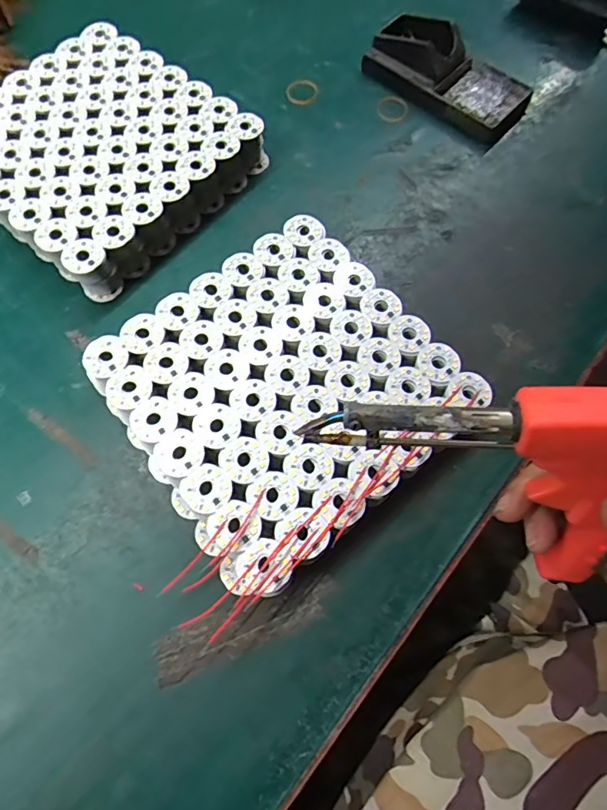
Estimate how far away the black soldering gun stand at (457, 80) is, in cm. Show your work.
Edges: (377, 32), (520, 119)
True span: about 16.4 cm
Apparent span = sqrt((520 - 377)^2 + (119 - 32)^2) = 167 px
Focal length: about 510 px
Depth = focal length * true span / apparent span = 510 * 16.4 / 167 = 50.1 cm
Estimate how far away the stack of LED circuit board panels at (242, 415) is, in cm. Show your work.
Edges: (174, 508), (401, 301)
True span: about 22.7 cm
Apparent span = sqrt((401 - 174)^2 + (508 - 301)^2) = 307 px
Depth = focal length * true span / apparent span = 510 * 22.7 / 307 = 37.7 cm
